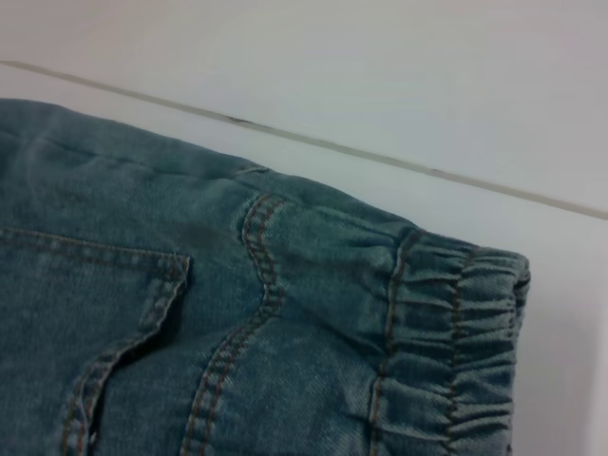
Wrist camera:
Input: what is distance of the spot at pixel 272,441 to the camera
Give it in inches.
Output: approximately 7.5 in
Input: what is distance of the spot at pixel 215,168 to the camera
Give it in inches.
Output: approximately 10.1 in
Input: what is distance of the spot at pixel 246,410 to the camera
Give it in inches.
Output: approximately 7.7 in
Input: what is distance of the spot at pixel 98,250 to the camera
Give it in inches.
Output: approximately 10.3 in
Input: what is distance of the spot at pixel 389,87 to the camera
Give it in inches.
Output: approximately 13.5 in
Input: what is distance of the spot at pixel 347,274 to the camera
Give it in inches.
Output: approximately 8.5 in
